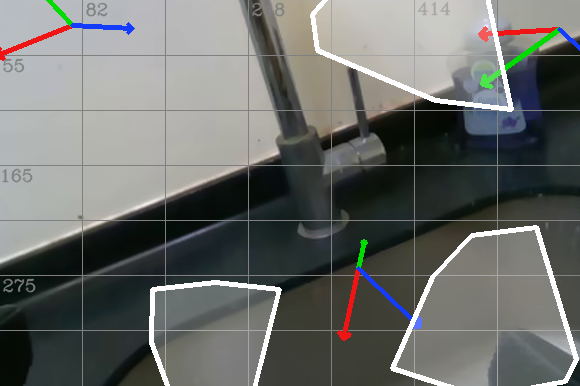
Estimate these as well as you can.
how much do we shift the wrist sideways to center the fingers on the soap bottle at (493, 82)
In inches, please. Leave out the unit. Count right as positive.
+8.6
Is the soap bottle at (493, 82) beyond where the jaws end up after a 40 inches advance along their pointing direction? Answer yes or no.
no
